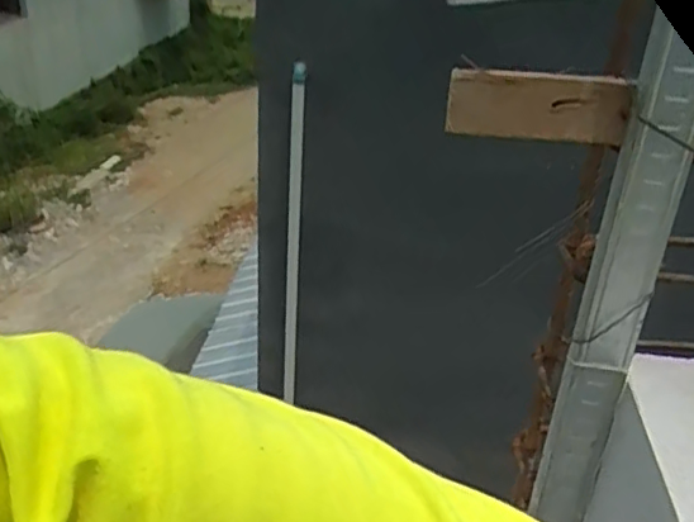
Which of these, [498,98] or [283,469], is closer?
[283,469]

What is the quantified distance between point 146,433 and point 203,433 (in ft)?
0.05

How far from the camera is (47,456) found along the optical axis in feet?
0.61

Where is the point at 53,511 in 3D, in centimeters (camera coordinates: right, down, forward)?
(-7.3, 6.2, 18.0)

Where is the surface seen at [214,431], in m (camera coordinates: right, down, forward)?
(-0.038, 0.048, 0.206)

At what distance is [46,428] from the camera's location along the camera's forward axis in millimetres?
189

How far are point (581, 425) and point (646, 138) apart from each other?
7.86 inches

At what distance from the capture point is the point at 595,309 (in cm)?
44.5

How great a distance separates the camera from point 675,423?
42.7 cm

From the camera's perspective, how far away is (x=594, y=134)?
415 mm

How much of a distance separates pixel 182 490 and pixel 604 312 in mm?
323

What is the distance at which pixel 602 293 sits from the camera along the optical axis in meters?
0.44

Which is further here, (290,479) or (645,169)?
(645,169)

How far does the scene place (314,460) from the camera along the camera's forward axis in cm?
21.3

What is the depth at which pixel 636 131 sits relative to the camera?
0.40 m

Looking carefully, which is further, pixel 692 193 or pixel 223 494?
pixel 692 193

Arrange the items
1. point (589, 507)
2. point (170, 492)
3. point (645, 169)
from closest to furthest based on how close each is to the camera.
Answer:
1. point (170, 492)
2. point (645, 169)
3. point (589, 507)

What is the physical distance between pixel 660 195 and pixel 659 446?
141mm

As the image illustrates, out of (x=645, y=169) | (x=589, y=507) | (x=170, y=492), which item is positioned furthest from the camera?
(x=589, y=507)

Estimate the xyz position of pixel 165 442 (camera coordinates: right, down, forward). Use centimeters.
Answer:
(-5.0, 5.0, 19.8)

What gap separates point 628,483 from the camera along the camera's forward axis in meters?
0.50

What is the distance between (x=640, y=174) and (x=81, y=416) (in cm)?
32.8
